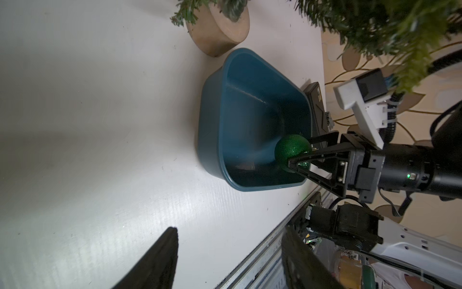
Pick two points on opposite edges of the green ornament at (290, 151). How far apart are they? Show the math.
True size: about 6.1 cm
Edge pixels: (279, 166), (302, 136)
Size in pixels = sqrt((302 - 279)^2 + (166 - 136)^2) = 38 px
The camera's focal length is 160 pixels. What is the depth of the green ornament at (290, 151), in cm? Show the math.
Distance from the camera = focal length * true size / size in pixels = 160 * 6.1 / 38 = 25.7 cm
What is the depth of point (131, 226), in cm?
16.6
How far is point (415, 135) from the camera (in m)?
0.50
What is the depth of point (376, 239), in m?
0.33
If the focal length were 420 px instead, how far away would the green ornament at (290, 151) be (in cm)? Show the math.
Distance from the camera = focal length * true size / size in pixels = 420 * 6.1 / 38 = 67.4 cm
